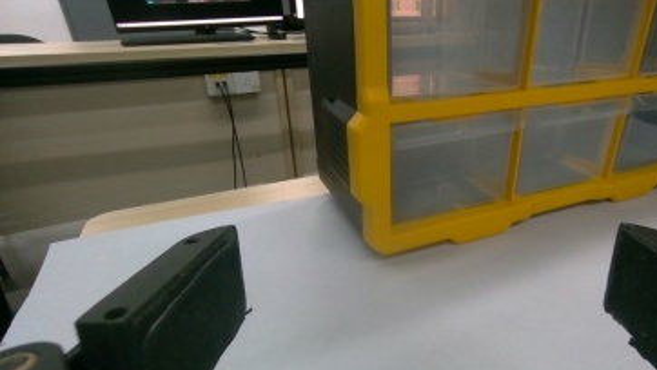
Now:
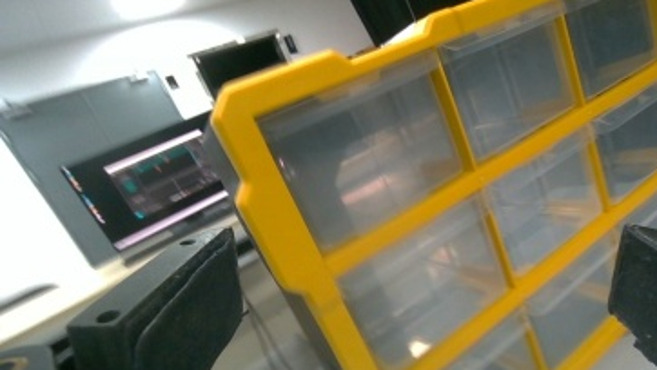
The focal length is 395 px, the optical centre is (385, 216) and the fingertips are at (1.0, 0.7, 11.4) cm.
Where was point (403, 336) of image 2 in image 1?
[419, 67]
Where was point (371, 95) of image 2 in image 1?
out of view
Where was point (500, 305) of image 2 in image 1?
[507, 96]
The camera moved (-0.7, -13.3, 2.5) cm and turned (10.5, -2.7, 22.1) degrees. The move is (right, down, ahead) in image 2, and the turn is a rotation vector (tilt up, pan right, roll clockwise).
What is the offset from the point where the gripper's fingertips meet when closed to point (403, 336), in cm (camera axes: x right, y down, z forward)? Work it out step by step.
Same point in image 1: (419, 67)
Lens distortion: small
With the camera's turn undone = (419, 67) rotated by (-10.5, 2.7, -22.1) degrees = (393, 138)
Disparity in y = 138 - 336 = -198 px
Pixels from centre = 138 - 216 = -78 px
Depth = (focal length · move down - pixels from centre · move ahead) / disparity = (395 · (-13.3) - (-78) · 2.5) / (-198) = (-5253.5 - (-195)) / (-198) = -5058.5 / (-198) = 25.5 cm
Right of the camera = (x - centre x) · depth / focal length = (403 - 385) · 25.5 / 395 = 1.2 cm
Down from the camera = (y - centre y) · depth / focal length = (336 - 216) · 25.5 / 395 = 7.7 cm
From the fingertips = (right, down, depth) - fingertips = (1.2, 7.7, 25.5) - (1.0, 0.7, 11.4) = (0.2, 7.0, 14.1) cm
Is that point where the fingertips would close? no
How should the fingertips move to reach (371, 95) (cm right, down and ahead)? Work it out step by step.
Same point in image 1: out of view, so can't triangulate
Estimated depth ≈ 21.9 cm
Right of the camera = (x - centre x) · depth / focal length = (371 - 385) · 21.9 / 395 = -0.8 cm
Down from the camera = (y - centre y) · depth / focal length = (95 - 216) · 21.9 / 395 = -6.7 cm
From the fingertips = (right, down, depth) - fingertips = (-0.8, -6.7, 21.9) - (1.0, 0.7, 11.4) = (-1.8, -7.4, 10.5) cm
Is that point where the fingertips would close? no
